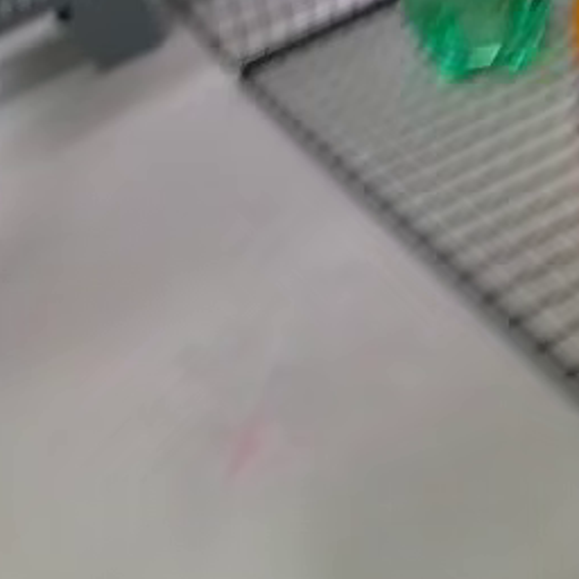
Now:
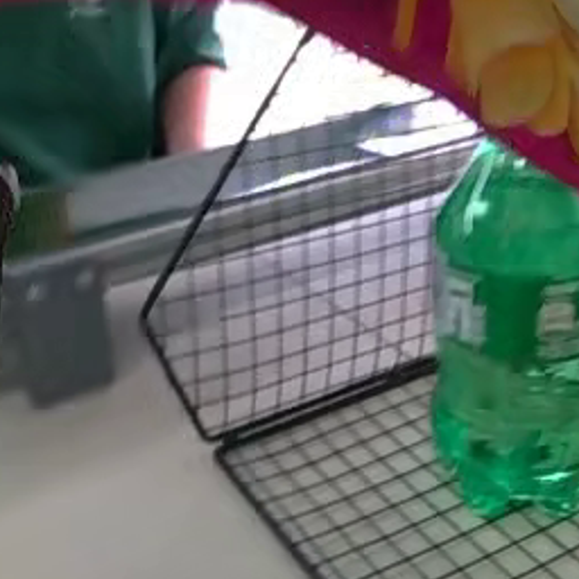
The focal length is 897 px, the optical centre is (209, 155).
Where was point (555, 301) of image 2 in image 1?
out of view
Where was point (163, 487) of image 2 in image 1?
[199, 109]
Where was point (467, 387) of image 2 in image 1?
out of view
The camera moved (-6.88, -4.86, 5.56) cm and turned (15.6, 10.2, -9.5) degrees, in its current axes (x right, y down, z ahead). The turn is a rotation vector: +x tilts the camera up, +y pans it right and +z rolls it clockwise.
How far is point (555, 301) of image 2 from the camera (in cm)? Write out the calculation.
Same point in image 1: out of view, so can't triangulate
Estimated depth ≈ 28.4 cm
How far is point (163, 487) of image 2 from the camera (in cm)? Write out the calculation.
Same point in image 1: (199, 109)
Lens distortion: small
Corrected for the turn = (199, 109) rotated by (-15.6, -10.2, 9.5) degrees = (22, 343)
Disparity in y = 343 - 487 = -144 px
Pixels from centre = 343 - 155 = 188 px
Depth = (focal length * move down - pixels from centre * move ahead) / disparity = (897 * (-4.86) - 188 * 5.56) / (-144) = (-4359.42 - 1045.28) / (-144) = -5404.7 / (-144) = 37.5 cm
